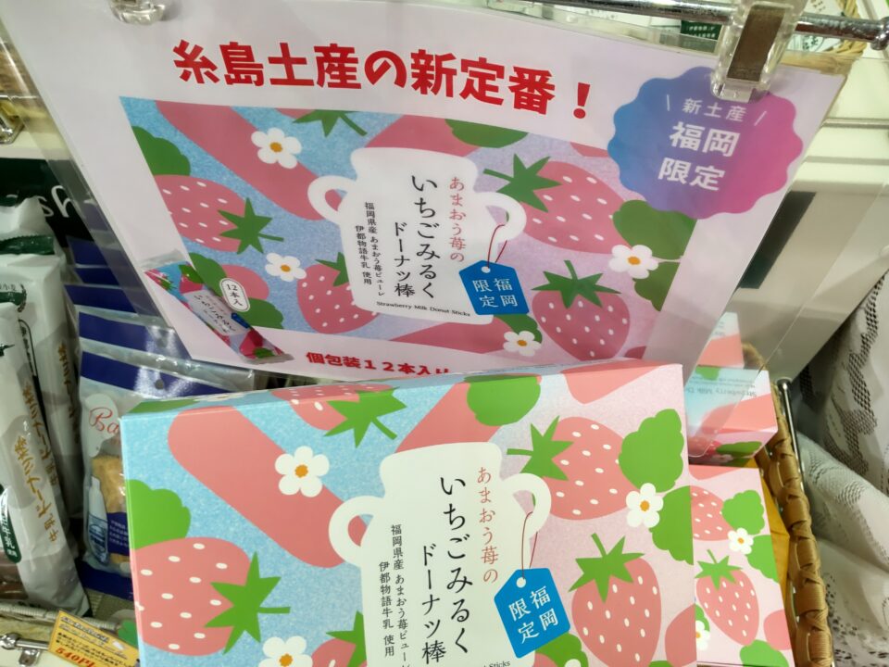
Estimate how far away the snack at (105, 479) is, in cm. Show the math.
Edge pixels: (123, 361), (123, 576)
Actual span: about 15.9 cm
Span in the image = 576 - 361 = 215 px
Focal length: about 620 px
Depth = focal length * actual span / span in the image = 620 * 15.9 / 215 = 45.9 cm
